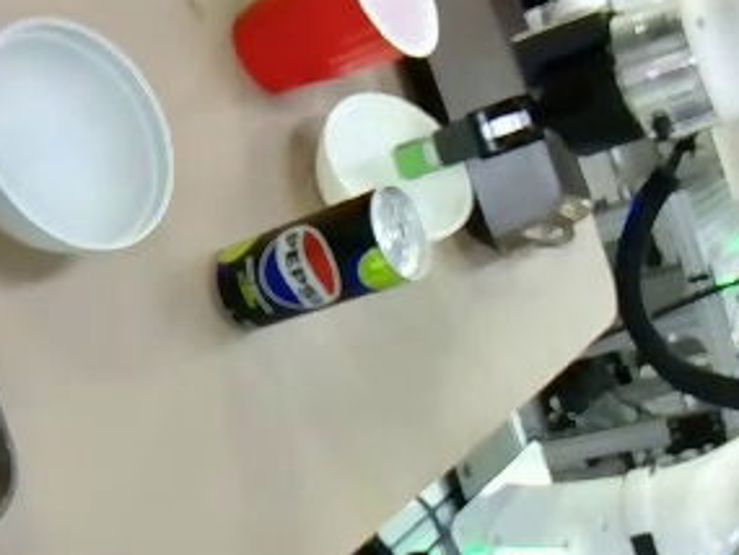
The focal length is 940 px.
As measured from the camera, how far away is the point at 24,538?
0.377 metres

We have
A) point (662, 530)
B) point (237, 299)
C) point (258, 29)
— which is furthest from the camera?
point (662, 530)

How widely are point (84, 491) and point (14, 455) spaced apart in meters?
0.065

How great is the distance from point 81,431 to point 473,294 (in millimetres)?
431

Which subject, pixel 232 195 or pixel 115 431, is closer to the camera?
pixel 115 431

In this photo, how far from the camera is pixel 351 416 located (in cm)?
59.7

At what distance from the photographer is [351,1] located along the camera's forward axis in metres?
0.537

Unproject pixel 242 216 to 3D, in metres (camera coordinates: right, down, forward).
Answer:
(-0.076, -0.037, 0.562)

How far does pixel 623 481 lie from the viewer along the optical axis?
0.937m

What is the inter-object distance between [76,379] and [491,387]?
0.421 metres

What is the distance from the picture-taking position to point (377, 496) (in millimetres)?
599

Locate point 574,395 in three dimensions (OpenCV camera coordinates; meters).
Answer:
(0.573, 0.317, 2.561)

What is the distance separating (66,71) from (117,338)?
135 millimetres

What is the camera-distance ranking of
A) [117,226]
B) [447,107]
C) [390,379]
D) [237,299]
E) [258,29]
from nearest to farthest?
[117,226] → [237,299] → [258,29] → [390,379] → [447,107]

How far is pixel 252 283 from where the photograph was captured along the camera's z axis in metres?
0.504

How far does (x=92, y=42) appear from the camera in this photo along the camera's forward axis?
0.429 m

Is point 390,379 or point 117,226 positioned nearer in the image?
point 117,226

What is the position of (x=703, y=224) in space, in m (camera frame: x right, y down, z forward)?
(0.859, -0.145, 2.314)

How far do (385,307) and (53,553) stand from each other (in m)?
0.334

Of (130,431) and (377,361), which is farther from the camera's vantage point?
(377,361)

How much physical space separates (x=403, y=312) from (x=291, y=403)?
15.5 centimetres

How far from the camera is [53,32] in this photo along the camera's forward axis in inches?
16.24

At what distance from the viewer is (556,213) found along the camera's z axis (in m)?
0.963
